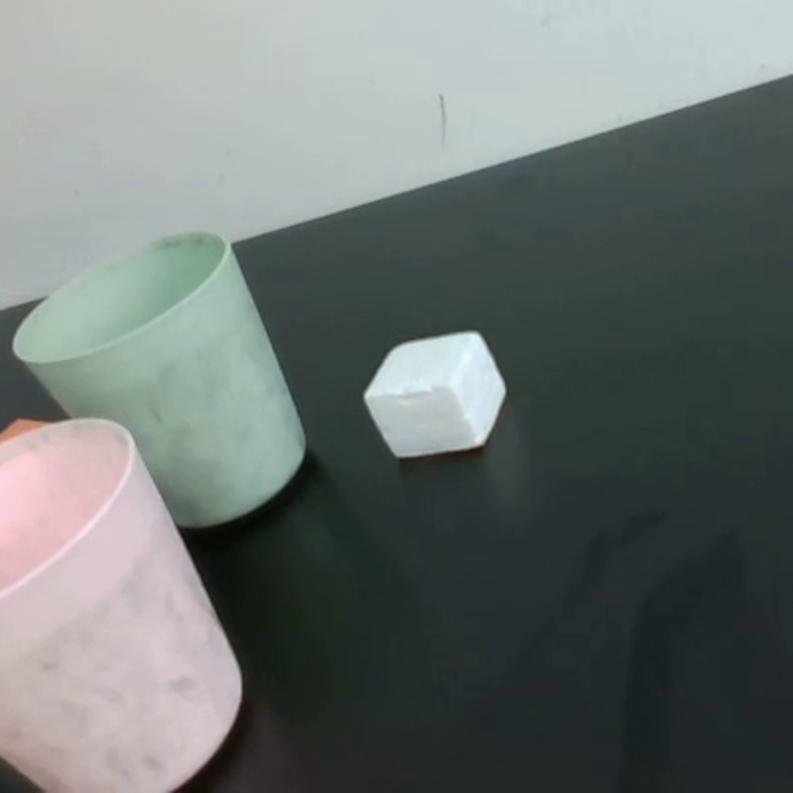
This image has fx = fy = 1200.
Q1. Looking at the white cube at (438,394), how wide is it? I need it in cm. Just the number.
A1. 5

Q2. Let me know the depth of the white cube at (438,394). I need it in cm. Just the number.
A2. 38

